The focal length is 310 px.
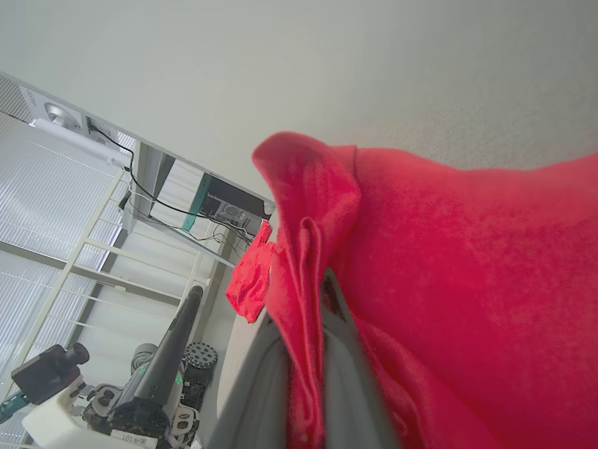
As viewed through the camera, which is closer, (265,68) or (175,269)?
(265,68)

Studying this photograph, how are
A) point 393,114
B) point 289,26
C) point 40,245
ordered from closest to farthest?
point 393,114, point 289,26, point 40,245

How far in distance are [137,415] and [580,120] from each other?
1.008 feet

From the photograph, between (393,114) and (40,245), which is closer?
(393,114)

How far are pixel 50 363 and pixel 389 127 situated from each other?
1.187ft

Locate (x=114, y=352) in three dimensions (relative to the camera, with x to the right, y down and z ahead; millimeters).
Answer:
(-1326, 916, 2150)

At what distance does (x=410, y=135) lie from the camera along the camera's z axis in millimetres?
290

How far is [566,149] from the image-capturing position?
0.151 meters

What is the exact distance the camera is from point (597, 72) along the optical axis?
0.153 metres

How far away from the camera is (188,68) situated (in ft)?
2.447

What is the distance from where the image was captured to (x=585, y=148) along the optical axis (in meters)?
0.143

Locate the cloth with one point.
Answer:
(497, 280)

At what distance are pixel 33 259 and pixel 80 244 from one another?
0.953ft

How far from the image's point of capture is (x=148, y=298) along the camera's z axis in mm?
2327

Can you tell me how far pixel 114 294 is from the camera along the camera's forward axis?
2.241 metres

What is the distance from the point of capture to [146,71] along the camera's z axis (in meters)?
0.773

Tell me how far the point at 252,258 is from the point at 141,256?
2.207 meters

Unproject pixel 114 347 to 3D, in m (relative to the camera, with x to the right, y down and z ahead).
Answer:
(-1.328, 0.882, 2.158)
